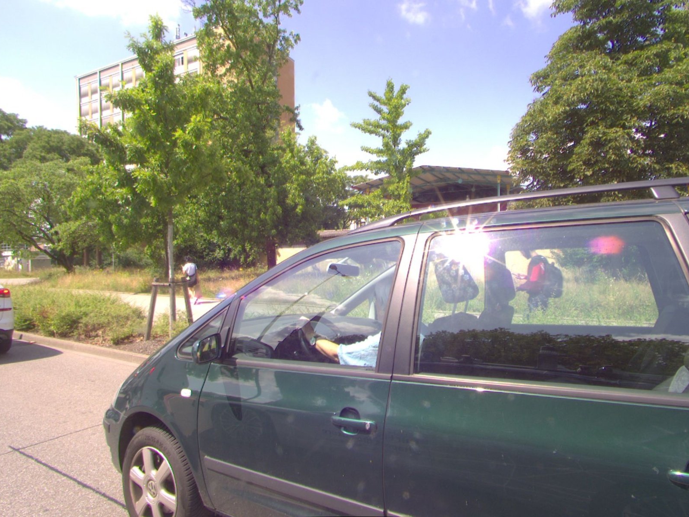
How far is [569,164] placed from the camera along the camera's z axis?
1332 cm

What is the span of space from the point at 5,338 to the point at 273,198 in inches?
488

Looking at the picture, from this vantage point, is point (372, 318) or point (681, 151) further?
point (681, 151)

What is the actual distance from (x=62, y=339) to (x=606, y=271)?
32.1 ft

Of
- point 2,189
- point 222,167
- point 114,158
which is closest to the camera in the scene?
point 114,158

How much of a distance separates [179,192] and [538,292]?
26.6 ft

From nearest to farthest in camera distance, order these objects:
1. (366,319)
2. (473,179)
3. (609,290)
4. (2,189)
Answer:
1. (609,290)
2. (366,319)
3. (2,189)
4. (473,179)

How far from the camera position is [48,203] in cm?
2852

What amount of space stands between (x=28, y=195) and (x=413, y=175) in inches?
976

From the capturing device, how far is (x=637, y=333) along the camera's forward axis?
2445 millimetres

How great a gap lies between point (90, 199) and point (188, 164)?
13452 millimetres

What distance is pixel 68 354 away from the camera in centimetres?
765

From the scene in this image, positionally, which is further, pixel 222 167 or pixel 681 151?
pixel 681 151

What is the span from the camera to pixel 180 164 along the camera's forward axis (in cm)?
760

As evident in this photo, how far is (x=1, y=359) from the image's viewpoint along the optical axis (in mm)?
7180

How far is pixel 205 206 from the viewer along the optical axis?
803 inches

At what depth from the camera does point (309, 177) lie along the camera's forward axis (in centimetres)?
1819

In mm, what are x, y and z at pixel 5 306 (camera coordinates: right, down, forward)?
(-5841, 789, 7412)

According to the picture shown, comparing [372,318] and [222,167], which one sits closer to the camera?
[372,318]

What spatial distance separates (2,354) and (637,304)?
9647mm

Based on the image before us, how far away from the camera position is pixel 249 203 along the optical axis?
63.1ft

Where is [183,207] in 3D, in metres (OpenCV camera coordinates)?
(-3.36, -1.03, 8.96)

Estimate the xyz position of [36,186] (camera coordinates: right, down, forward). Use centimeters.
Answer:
(-2164, -487, 3032)
